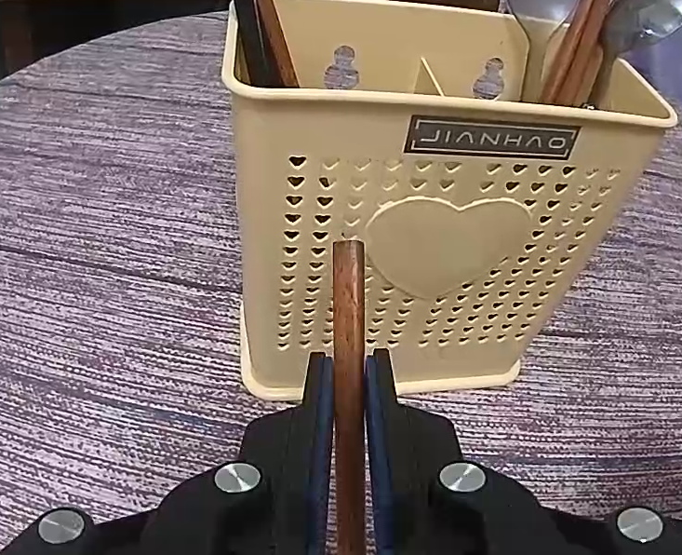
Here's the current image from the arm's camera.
Q: Tell me the distance between the camera and pixel (152, 132). I need it in millimetres. Leave out the unit.
A: 368
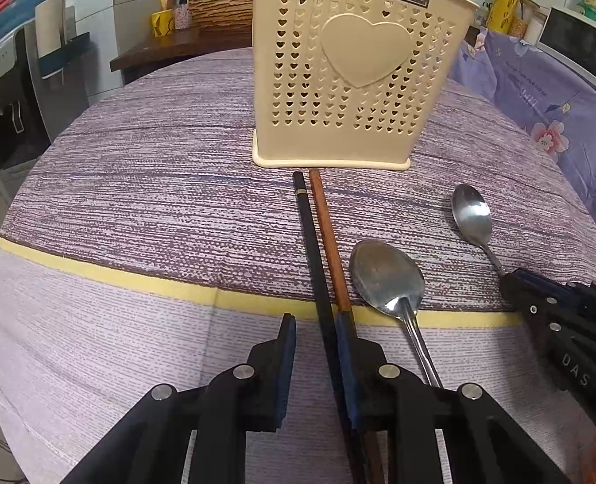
Q: Tell me the distance between the camera and pixel (177, 379). I need it in millimetres. Leave out the unit.
A: 108
